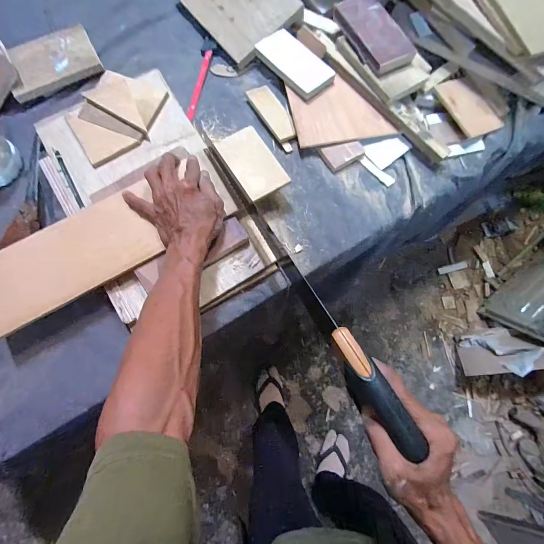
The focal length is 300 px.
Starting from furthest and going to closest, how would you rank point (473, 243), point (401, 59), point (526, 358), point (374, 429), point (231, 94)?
point (473, 243), point (526, 358), point (231, 94), point (401, 59), point (374, 429)

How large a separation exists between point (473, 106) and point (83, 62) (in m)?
0.697

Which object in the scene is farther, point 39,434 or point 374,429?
point 39,434

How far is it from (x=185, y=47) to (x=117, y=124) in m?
0.224

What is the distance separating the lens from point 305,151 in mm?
517

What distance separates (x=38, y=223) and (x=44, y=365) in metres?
0.224

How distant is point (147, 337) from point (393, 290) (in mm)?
1138

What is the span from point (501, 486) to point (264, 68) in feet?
4.932

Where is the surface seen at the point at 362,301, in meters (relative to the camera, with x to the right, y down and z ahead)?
(0.360, 0.118, 1.208)

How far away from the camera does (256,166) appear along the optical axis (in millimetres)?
465

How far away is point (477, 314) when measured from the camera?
1185mm

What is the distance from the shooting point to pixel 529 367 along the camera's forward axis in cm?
94.0

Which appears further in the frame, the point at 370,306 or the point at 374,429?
the point at 370,306

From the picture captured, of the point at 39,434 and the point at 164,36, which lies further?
the point at 164,36

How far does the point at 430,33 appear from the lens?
20.59 inches

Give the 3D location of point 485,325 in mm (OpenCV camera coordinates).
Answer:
(811, 204, 1151)

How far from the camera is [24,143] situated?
528 mm

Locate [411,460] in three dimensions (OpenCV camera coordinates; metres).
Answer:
(0.125, 0.169, 0.272)

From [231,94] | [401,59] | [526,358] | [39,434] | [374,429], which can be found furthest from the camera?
[526,358]

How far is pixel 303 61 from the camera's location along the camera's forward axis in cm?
52.8

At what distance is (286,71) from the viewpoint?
53.0cm

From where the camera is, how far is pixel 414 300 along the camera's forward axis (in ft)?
4.055

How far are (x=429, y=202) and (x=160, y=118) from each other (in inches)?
18.71
